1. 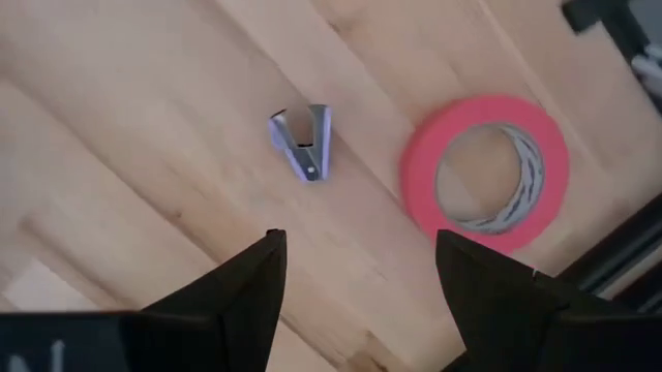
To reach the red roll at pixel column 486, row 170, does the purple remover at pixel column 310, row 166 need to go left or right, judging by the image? Right.
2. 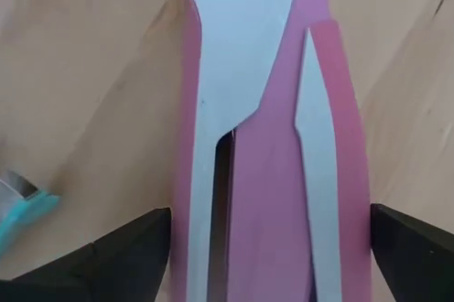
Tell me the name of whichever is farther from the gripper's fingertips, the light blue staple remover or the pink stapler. The light blue staple remover.
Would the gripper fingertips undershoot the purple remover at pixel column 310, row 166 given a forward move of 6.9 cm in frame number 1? Yep.
